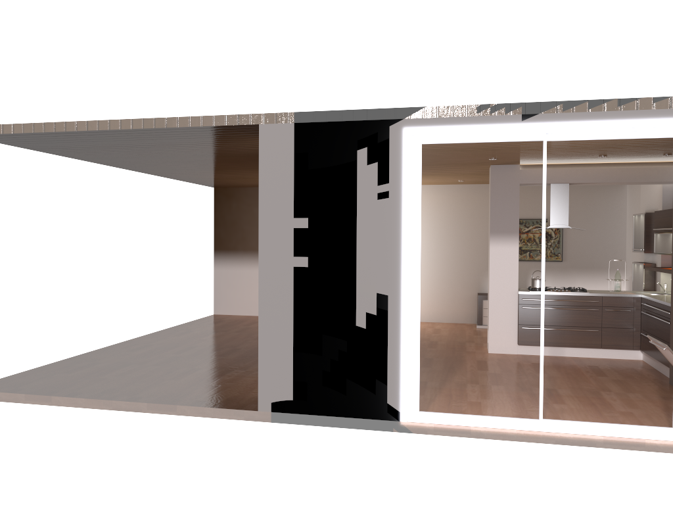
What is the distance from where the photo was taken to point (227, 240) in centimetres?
1235

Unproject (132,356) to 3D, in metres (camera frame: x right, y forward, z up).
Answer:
(-2.81, 8.04, -1.43)

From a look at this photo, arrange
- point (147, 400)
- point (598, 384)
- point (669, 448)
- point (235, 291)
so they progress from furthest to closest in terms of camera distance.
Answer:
point (235, 291) → point (598, 384) → point (147, 400) → point (669, 448)

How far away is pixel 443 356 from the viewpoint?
8.17 m

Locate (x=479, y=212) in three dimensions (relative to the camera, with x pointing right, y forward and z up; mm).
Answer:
(2757, 11243, 780)

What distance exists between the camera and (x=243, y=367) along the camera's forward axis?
7384 mm

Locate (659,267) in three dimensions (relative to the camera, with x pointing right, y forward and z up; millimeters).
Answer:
(4585, 8273, -210)

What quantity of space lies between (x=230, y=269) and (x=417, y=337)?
25.4ft

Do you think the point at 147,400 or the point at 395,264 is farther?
the point at 147,400

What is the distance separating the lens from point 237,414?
219 inches

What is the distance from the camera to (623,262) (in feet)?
35.2

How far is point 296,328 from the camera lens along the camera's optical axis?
5418 millimetres

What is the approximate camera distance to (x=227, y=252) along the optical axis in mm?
12362

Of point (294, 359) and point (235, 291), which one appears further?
point (235, 291)

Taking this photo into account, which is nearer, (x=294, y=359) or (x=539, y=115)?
(x=539, y=115)

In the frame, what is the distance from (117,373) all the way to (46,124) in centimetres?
297

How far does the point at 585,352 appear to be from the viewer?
8123 mm

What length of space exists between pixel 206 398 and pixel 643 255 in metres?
7.11

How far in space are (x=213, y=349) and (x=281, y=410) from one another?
11.0 ft

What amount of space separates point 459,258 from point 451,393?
547cm

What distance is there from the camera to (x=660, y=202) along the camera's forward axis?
8418 mm

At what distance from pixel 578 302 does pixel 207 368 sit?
16.6 feet

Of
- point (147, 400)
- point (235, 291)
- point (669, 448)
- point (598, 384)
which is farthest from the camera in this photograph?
point (235, 291)
